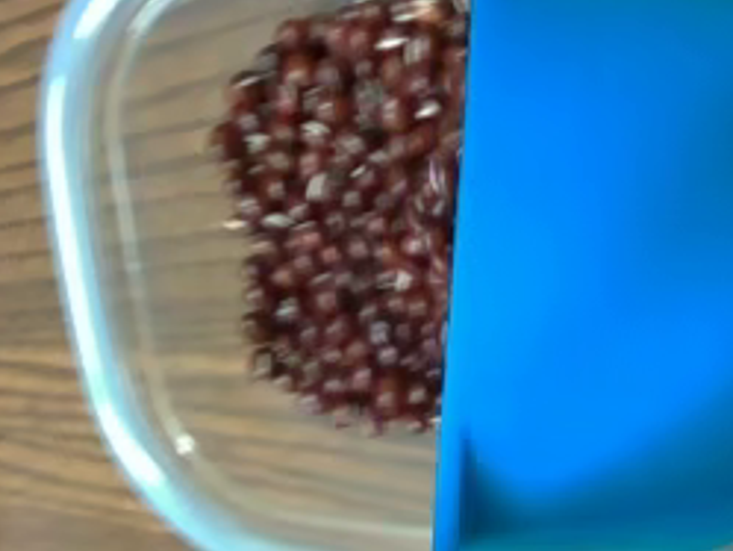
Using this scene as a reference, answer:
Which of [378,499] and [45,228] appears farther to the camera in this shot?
[45,228]

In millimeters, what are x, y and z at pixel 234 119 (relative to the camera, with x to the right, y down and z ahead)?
(-26, -31, 198)

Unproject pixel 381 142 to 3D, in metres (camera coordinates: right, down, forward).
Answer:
(0.003, -0.025, 0.183)

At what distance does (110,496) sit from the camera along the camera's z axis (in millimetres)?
293

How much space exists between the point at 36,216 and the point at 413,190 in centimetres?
14.3

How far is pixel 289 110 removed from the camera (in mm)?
192

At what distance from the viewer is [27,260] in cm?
28.7

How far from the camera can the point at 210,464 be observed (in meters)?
0.272

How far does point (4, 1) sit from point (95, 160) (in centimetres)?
11.9

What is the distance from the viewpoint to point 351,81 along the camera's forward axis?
18.4 cm

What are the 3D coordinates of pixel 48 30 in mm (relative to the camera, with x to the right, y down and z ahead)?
(-83, -64, 266)

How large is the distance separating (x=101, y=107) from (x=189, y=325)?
0.330 feet

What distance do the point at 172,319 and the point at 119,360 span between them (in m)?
0.086

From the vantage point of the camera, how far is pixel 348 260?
0.633 feet

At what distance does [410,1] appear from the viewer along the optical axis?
17.4 cm

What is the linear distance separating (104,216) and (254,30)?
0.045 metres

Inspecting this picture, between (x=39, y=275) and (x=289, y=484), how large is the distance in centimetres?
9.6

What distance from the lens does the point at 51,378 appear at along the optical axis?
0.962 feet

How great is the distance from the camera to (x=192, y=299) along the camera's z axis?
0.262 m

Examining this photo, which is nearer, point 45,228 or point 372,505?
point 372,505
